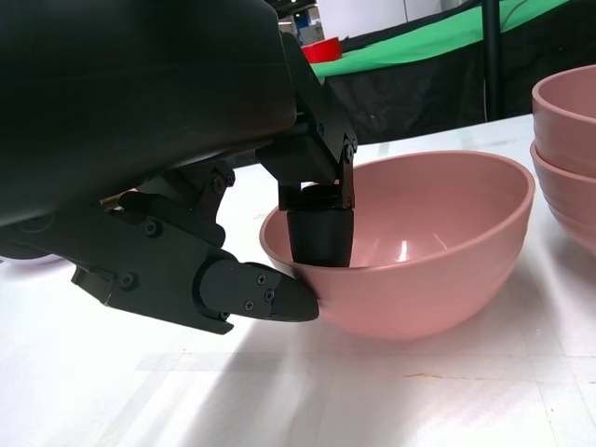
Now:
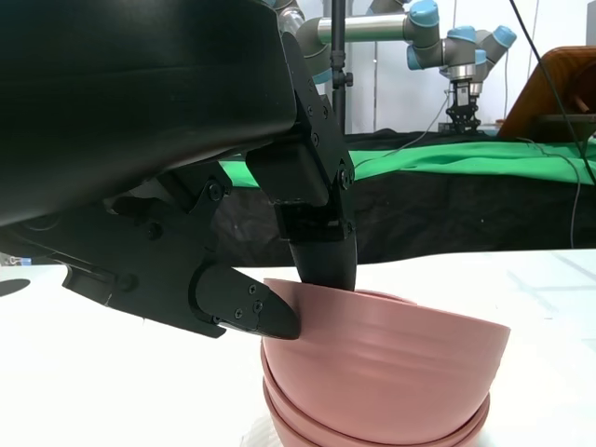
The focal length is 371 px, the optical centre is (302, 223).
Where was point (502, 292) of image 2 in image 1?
out of view
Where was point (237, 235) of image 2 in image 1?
[374, 125]
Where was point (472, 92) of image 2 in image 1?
out of view
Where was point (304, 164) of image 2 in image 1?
on the gripper
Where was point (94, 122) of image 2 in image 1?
on the gripper
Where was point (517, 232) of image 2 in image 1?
out of view
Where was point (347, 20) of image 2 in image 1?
out of view
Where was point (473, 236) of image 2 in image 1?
out of view
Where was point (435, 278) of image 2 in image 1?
out of view
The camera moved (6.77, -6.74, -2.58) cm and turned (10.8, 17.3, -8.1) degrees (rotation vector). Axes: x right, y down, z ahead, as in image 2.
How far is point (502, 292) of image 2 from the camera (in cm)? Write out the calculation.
Match in image 1: out of view, so can't triangulate
Estimated depth ≈ 41.4 cm
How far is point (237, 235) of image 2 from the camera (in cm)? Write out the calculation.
Match in image 1: (374, 125)
Lens distortion: small
Corrected for the turn = (374, 125) rotated by (-10.8, -17.3, 8.1) degrees = (268, 201)
Parallax in y = 201 - 235 = -34 px
Pixels from centre = 201 - 223 = -22 px
Depth = (focal length · move down - pixels from centre · move ahead) / parallax = (371 · (-6.74) - (-22) · (-2.58)) / (-34) = (-2500.54 - 56.76) / (-34) = -2557.3 / (-34) = 75.2 cm
